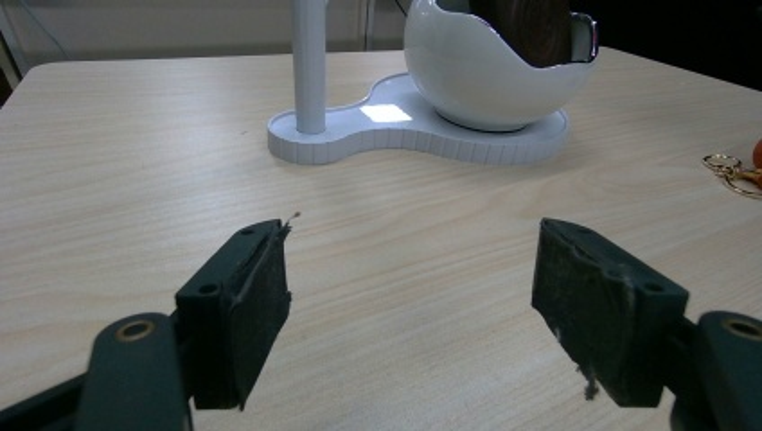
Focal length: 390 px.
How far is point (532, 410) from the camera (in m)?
0.135
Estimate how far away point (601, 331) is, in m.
0.075
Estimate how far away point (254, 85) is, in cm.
36.7
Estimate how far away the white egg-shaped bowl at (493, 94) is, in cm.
25.9
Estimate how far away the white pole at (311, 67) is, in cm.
23.9
